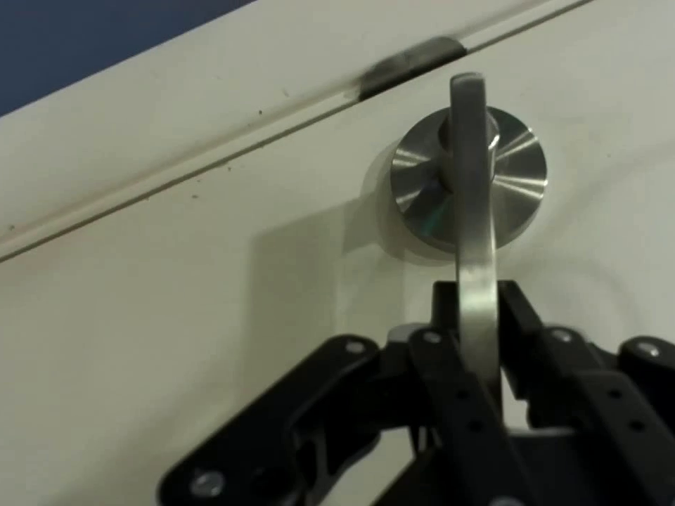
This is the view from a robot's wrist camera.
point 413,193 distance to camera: 22.5cm
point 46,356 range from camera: 26.4cm
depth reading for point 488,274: 15.2cm
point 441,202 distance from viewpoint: 22.0cm
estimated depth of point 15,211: 28.2cm
